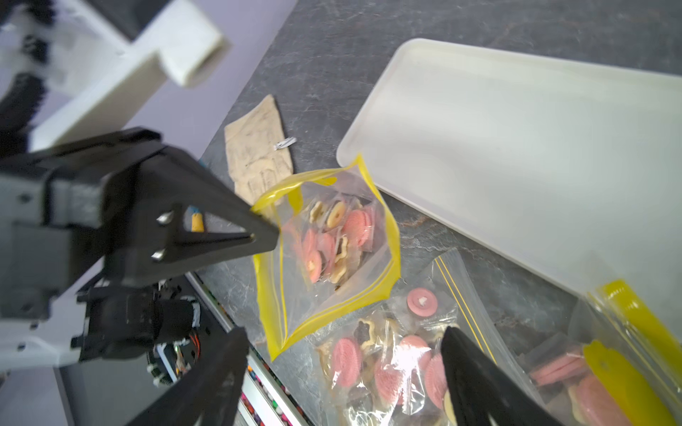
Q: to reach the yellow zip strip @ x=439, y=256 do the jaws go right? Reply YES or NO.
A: YES
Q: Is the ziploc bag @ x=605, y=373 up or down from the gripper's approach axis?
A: down
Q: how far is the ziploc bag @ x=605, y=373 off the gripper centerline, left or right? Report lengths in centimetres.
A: 19.5 centimetres to the right
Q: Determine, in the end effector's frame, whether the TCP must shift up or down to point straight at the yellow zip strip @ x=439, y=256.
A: down
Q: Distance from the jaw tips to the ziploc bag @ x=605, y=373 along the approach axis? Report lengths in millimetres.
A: 46 millimetres
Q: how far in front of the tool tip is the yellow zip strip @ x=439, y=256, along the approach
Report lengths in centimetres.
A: 16.9 centimetres
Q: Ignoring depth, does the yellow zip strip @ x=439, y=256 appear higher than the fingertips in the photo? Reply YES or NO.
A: YES
